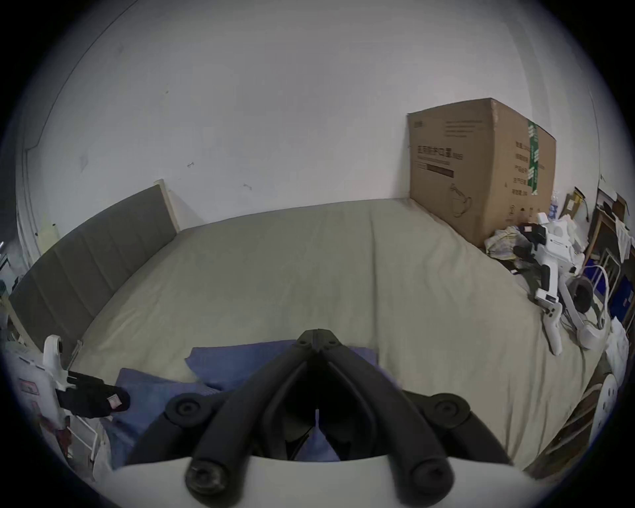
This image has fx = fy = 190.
The camera's distance to the shirt located at <233, 360> comes out to 27.2 centimetres.
Between the spot at <428, 151> and the spot at <238, 340>, the one lying at greater depth is the spot at <428, 151>.
Relative to the camera, the spot at <376, 342> sits at a depth of 28.8 centimetres.
Along the camera's viewing axis, the spot at <238, 259> is 58.6 centimetres out.
Of the spot at <260, 244> and the spot at <220, 140>, the camera is farther from the spot at <220, 140>.
